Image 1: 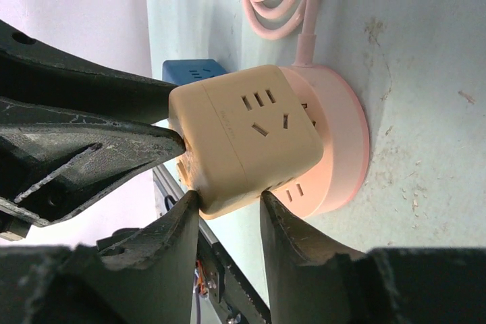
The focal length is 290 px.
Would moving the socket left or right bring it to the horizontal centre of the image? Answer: Left.
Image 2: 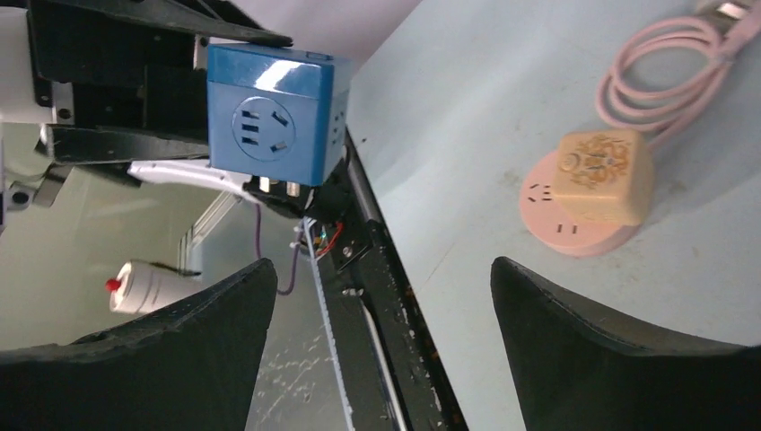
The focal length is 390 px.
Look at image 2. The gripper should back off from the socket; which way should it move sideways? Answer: Left.
